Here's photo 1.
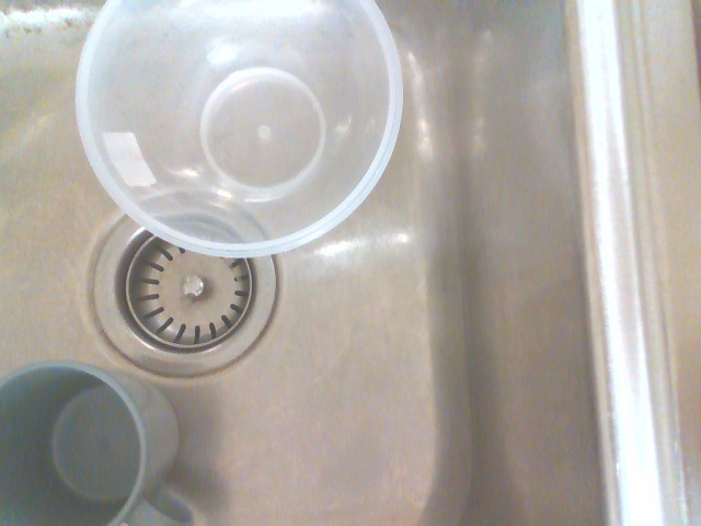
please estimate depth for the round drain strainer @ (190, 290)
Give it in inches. I'd say 13.4 inches.
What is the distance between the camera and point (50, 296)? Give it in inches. About 13.4 inches from the camera.
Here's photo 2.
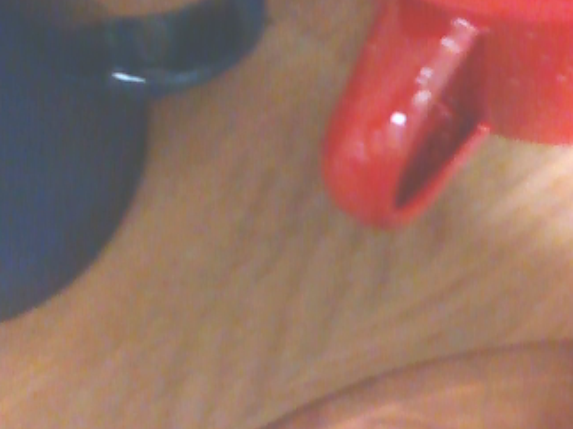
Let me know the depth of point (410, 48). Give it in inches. About 5.7 inches.
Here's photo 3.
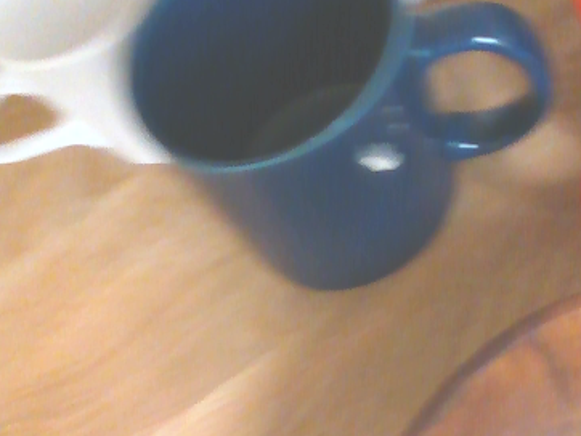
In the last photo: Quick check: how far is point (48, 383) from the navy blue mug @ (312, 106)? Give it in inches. 5.7 inches or so.
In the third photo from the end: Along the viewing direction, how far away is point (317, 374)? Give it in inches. Depth: 13.3 inches.
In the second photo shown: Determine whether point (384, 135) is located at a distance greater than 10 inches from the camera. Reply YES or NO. NO
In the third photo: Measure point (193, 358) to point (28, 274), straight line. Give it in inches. That's roughly 3.4 inches.
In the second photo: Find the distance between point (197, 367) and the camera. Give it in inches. 8.5 inches, roughly.
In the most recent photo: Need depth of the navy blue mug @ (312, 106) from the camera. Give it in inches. About 14.1 inches.
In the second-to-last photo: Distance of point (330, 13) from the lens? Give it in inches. Roughly 8.9 inches.
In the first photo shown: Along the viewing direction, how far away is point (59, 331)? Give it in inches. Depth: 13.3 inches.
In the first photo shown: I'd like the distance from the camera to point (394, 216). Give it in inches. I'd say 13.5 inches.
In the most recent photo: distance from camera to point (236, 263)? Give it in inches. I'd estimate 14.3 inches.
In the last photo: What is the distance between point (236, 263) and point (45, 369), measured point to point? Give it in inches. Roughly 3.3 inches.
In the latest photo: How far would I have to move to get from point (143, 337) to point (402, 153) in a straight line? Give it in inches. About 5.3 inches, straight-line.
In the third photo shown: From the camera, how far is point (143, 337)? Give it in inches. 14.3 inches or so.
